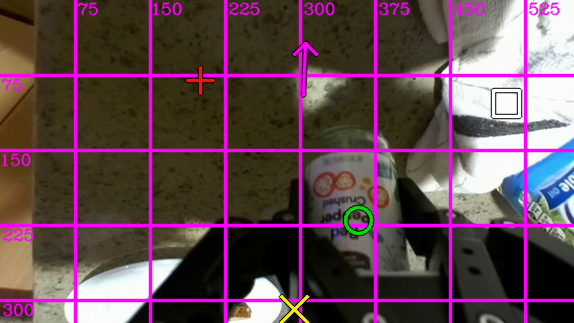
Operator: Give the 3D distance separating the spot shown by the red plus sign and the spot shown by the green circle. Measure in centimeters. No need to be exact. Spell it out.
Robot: thirteen centimetres
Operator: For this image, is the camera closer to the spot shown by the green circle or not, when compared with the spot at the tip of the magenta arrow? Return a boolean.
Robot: true
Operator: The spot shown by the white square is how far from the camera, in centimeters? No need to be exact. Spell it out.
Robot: nineteen centimetres
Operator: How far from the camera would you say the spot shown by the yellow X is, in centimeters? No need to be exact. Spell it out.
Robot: nine centimetres
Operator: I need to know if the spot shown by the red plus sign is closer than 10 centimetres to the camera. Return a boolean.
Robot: false
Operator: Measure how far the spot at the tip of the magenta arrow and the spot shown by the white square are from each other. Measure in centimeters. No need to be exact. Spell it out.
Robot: twelve centimetres
